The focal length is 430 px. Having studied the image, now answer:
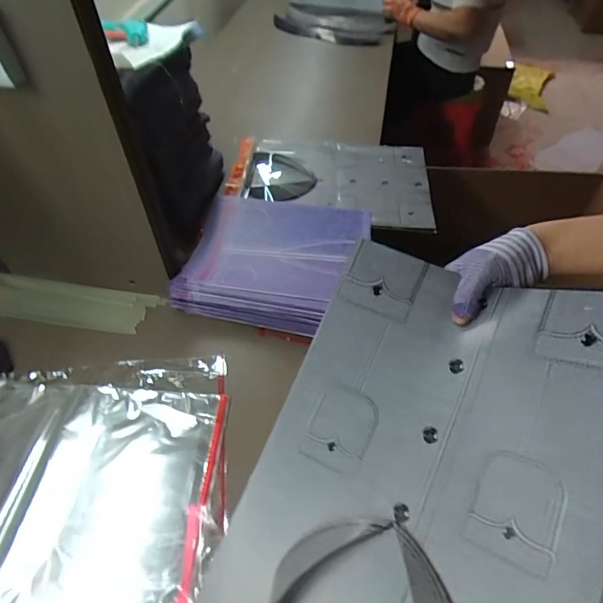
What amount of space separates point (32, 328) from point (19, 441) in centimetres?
20.9

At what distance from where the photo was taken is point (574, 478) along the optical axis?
0.313 m

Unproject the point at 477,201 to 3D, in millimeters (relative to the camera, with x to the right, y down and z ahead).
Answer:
(465, -264, 1134)

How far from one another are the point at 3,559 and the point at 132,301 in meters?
0.377

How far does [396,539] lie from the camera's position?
1.146 feet

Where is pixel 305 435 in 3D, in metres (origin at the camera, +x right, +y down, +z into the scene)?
(0.004, 0.131, 0.421)

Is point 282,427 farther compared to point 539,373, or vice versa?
point 282,427

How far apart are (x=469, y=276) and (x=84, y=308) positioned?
0.605 metres

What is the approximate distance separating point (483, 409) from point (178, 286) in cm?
46.9

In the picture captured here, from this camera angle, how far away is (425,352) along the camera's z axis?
41.7cm

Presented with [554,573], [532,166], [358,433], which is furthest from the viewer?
[532,166]

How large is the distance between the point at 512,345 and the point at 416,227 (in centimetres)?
48.9

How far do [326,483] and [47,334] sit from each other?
541 mm

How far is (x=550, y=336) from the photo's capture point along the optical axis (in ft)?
1.192

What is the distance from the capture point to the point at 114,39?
750 mm

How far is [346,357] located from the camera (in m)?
0.431

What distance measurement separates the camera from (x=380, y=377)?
1.378 ft

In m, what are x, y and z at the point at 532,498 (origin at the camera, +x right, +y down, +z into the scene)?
(0.174, 0.148, 0.322)

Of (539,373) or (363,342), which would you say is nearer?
(539,373)

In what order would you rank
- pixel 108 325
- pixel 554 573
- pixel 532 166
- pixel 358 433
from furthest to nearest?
pixel 532 166, pixel 108 325, pixel 358 433, pixel 554 573

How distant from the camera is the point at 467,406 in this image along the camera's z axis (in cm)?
37.6

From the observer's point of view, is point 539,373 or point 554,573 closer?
point 554,573

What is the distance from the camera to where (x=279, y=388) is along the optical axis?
0.672 meters
